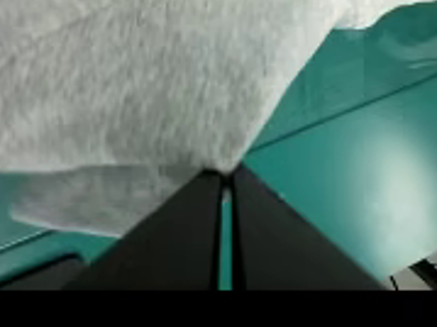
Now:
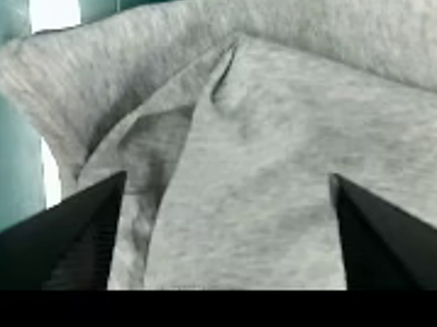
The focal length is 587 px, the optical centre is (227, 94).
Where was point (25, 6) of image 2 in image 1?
out of view
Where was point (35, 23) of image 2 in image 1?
out of view
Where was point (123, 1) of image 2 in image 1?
out of view
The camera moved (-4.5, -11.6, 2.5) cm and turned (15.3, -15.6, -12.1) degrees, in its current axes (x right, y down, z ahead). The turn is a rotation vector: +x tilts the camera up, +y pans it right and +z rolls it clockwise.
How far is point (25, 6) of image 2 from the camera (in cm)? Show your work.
In image 1: out of view, so can't triangulate
Depth by eye ≈ 24.2 cm
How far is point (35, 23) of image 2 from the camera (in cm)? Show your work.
In image 1: out of view, so can't triangulate
Depth by eye ≈ 24.3 cm
